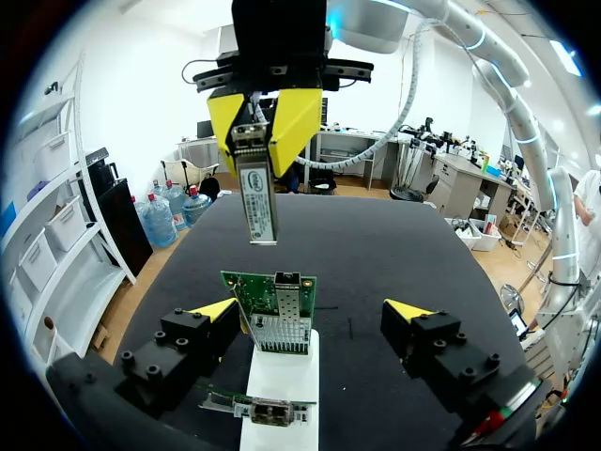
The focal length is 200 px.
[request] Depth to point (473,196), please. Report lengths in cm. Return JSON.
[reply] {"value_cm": 145}
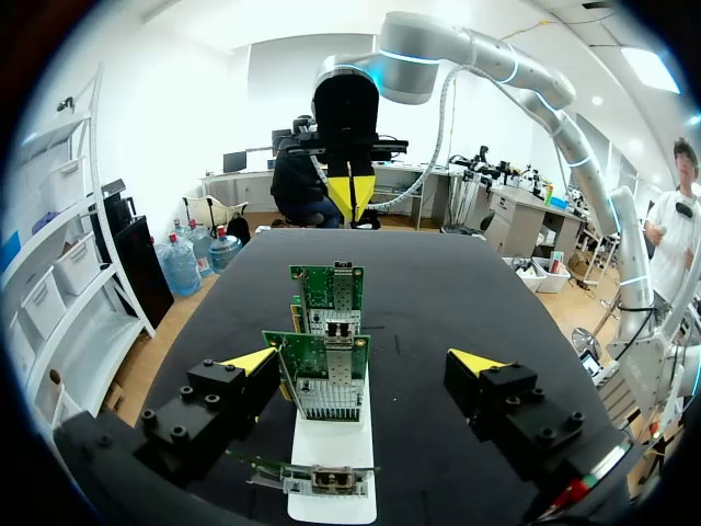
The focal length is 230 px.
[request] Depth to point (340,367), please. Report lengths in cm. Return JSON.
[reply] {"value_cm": 14}
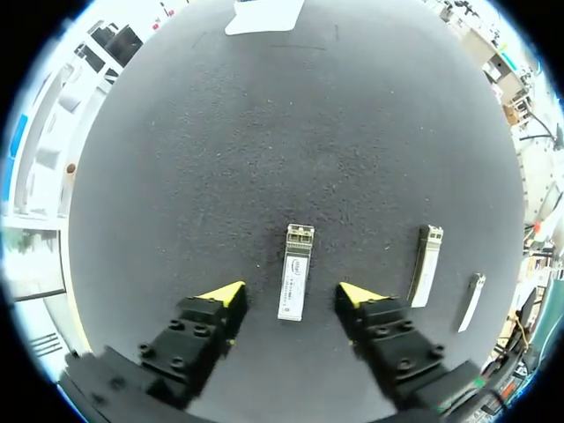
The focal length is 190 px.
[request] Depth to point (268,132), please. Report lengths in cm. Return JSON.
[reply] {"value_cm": 11}
